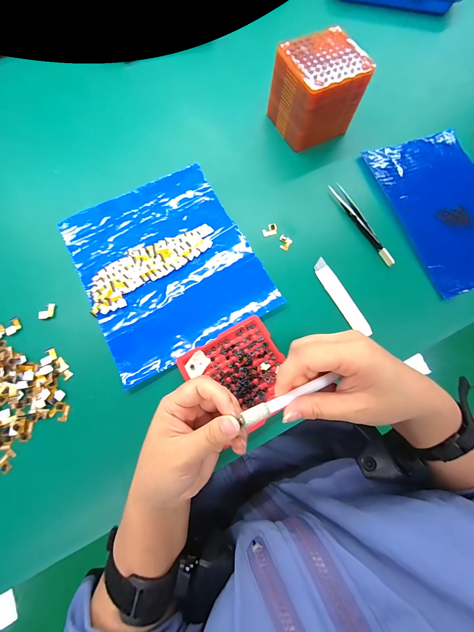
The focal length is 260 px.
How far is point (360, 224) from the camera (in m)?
0.322
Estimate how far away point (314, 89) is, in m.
0.302
